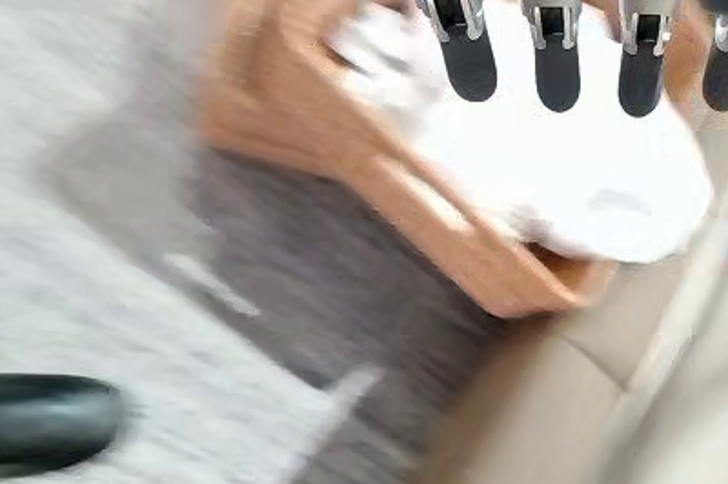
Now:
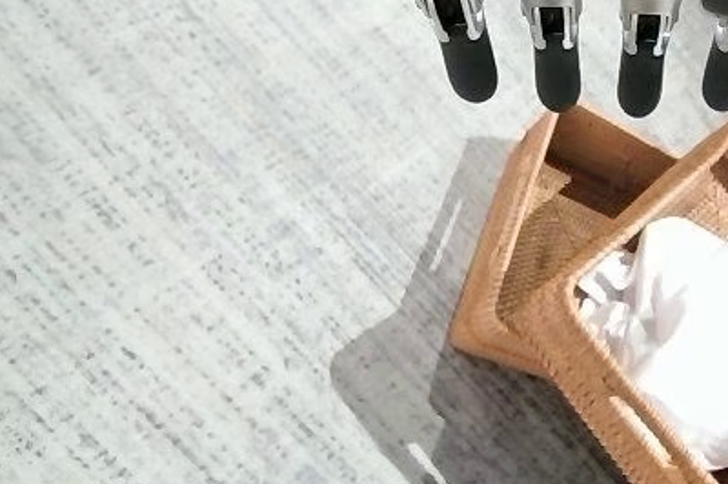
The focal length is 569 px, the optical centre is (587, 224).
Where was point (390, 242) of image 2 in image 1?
[84, 16]
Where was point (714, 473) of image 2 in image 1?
[524, 244]
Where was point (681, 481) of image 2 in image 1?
[477, 242]
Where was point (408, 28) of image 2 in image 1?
out of view
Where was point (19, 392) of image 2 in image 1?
out of view
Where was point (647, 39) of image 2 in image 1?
on the gripper
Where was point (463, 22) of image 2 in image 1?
on the gripper
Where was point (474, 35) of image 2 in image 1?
on the gripper
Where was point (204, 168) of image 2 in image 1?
out of view
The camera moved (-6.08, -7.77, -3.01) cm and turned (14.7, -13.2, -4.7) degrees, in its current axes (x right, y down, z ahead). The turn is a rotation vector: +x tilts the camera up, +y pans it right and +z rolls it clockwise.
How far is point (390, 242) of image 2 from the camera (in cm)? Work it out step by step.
Same point in image 1: (84, 16)
Lens distortion: small
With the camera's turn undone = (84, 16) rotated by (-14.7, 13.2, 4.7) degrees = (310, 161)
Disparity in y = 161 - 242 = -81 px
Pixels from centre = 161 - 224 = -63 px
Depth = (focal length × move down - pixels from centre × move ahead) / disparity = (569 × (-7.77) - (-63) × (-3.01)) / (-81) = (-4421.13 - 189.63) / (-81) = -4610.76 / (-81) = 56.9 cm
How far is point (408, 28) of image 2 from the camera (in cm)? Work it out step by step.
Same point in image 1: out of view, so can't triangulate
Depth ≈ 66.6 cm
